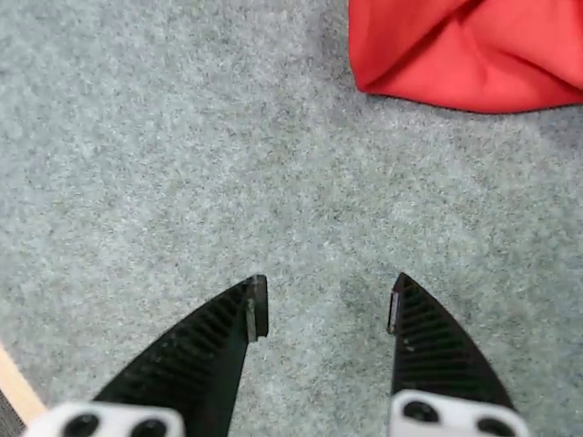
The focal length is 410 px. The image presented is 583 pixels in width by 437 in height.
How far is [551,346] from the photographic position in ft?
0.579

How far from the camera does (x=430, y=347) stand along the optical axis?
9.6cm

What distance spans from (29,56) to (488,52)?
0.205 m

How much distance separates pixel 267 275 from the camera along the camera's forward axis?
0.187 metres

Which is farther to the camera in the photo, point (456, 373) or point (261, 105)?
point (261, 105)

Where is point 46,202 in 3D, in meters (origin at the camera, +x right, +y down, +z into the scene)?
(-0.110, -0.006, 0.196)

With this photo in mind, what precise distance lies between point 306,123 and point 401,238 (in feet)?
0.217

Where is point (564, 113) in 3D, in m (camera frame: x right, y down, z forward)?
(0.120, -0.043, 0.176)

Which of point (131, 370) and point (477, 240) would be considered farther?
point (477, 240)

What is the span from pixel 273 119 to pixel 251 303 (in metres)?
0.096

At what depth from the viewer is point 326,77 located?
0.185 m

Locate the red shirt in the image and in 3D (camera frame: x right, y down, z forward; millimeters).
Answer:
[464, 49], at (75, -69, 172)

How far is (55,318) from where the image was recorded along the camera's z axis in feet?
0.642

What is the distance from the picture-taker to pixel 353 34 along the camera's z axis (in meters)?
0.156

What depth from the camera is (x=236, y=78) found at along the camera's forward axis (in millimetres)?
188

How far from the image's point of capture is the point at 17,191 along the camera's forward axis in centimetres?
19.7

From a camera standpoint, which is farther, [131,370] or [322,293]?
[322,293]

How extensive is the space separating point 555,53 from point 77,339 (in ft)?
0.779
